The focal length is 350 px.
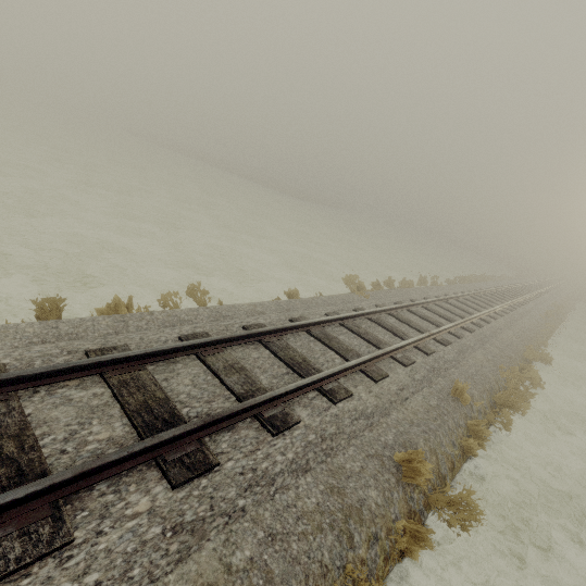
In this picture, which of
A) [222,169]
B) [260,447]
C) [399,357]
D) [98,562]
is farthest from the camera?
[222,169]

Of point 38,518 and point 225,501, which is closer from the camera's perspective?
point 38,518

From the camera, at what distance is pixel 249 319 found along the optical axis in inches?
305

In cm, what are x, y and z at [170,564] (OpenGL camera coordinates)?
(-104, -232, -313)

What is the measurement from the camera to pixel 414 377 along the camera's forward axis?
25.0 feet

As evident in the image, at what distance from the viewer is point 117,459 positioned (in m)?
3.48

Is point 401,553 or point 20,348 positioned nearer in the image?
point 401,553

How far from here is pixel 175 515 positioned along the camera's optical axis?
3.40 metres

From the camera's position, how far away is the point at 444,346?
32.7 feet

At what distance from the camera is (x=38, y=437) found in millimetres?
3689

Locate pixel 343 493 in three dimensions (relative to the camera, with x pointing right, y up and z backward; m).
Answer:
(0.63, -2.45, -4.36)

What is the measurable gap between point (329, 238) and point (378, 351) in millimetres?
20417

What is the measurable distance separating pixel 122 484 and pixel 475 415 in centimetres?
711

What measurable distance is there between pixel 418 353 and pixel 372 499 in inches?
197

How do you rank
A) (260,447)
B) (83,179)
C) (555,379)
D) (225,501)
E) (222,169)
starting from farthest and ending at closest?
(222,169)
(83,179)
(555,379)
(260,447)
(225,501)

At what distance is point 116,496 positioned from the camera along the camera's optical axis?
3389 mm

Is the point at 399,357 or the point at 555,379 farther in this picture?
the point at 555,379

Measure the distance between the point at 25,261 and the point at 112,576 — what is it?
9.36 metres

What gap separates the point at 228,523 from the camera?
11.8 feet

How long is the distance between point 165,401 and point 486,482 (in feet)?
21.2

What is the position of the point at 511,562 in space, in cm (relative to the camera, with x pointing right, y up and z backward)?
(343, -420, -545)

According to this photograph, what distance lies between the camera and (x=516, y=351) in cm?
1251

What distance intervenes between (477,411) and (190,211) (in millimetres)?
18289
